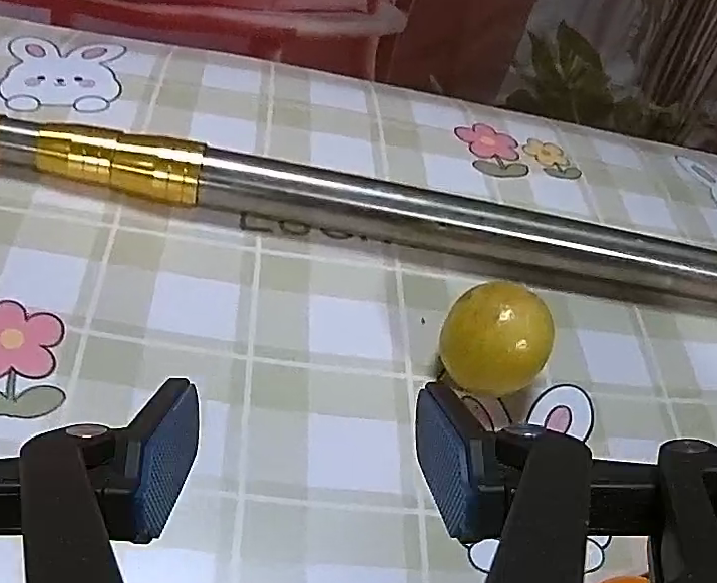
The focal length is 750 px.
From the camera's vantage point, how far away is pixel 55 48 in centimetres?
39.7

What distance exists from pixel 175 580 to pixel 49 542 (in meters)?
0.159

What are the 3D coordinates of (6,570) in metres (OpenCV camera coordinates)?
(-0.105, 0.088, 0.201)

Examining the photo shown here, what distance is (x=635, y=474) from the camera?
0.315ft

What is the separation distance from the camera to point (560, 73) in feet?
2.163

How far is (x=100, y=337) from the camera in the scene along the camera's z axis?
271 millimetres

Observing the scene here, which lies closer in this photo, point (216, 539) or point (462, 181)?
point (216, 539)

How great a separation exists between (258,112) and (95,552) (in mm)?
346

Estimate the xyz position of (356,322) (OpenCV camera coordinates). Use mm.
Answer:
(-1, 13, 309)

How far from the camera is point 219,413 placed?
0.263m

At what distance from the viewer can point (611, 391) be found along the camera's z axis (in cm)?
31.9

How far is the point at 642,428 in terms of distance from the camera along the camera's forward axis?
0.308 meters

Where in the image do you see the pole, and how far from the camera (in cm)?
(519, 234), 34.3 cm

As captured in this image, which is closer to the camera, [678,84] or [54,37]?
[54,37]

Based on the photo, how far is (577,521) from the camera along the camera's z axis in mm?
80

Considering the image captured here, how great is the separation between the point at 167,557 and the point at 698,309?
0.294 meters

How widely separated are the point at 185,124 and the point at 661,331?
10.40 inches

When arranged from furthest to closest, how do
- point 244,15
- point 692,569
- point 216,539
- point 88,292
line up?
point 244,15 > point 88,292 > point 216,539 > point 692,569

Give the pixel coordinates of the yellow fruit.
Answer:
(496, 351)
